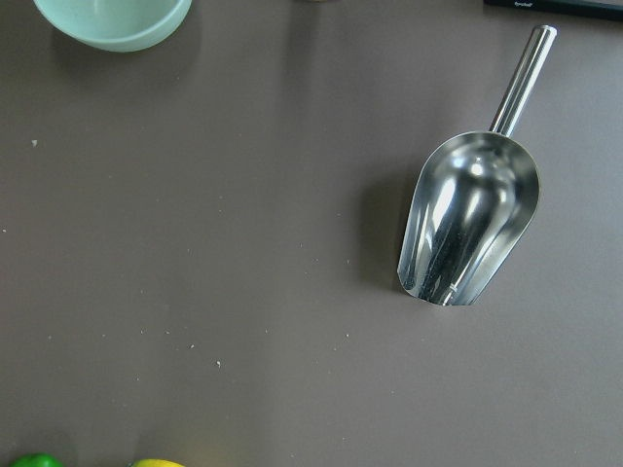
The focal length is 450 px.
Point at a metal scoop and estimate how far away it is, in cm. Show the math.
Pixel: (467, 219)
Edges: (438, 147), (539, 180)
Apparent span = sqrt((539 - 438)^2 + (180 - 147)^2) = 106 px
Actual span: about 8.4 cm
Depth = focal length * actual span / apparent span = 450 * 8.4 / 106 = 35.7 cm
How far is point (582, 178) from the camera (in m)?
0.40
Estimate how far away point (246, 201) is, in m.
0.40
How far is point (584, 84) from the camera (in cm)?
41.0
